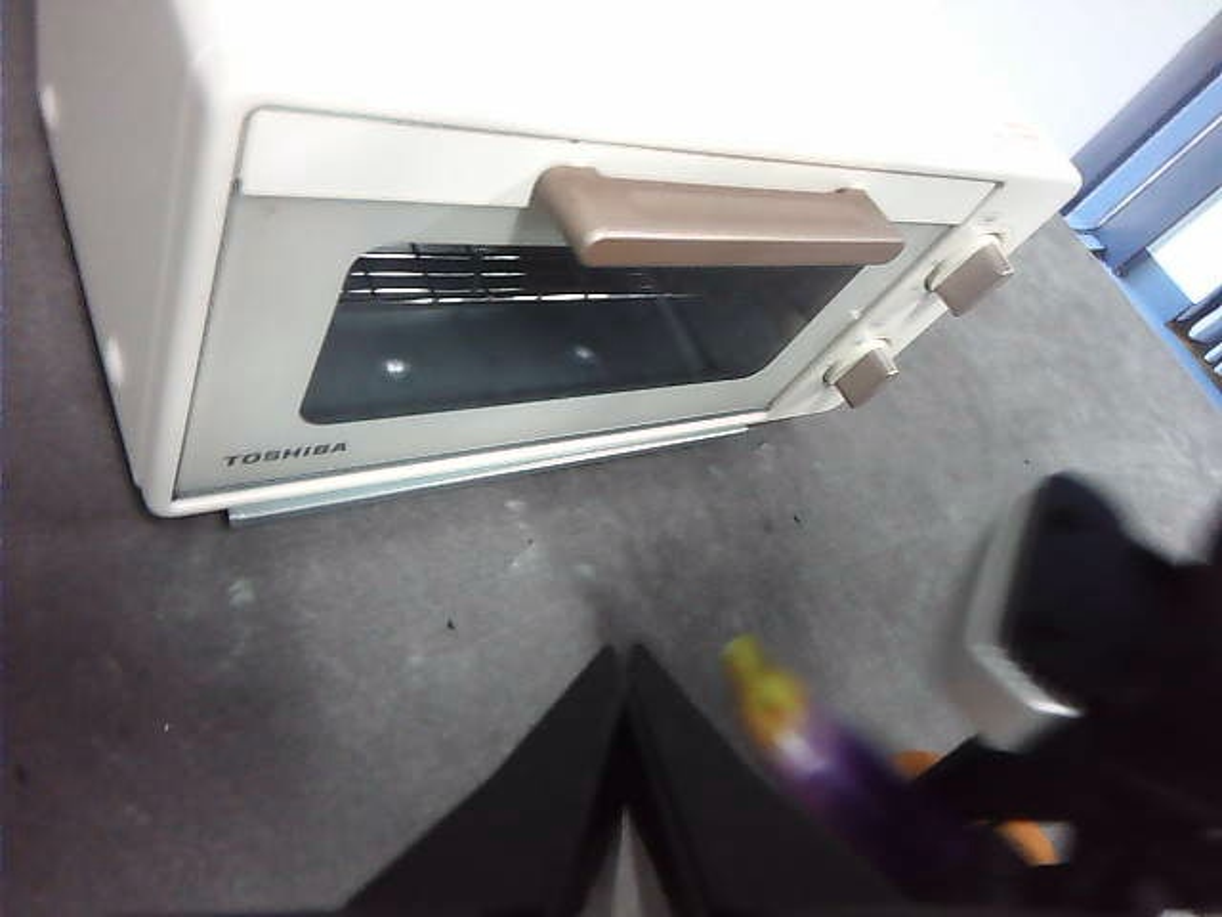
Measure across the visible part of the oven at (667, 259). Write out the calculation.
Physical span ≈ 37.9 cm
Edges: (77, 259), (1009, 259)
Apparent span = 1009 - 77 = 932 px
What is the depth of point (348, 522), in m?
0.36
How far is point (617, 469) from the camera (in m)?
0.45
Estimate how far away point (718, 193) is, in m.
0.26
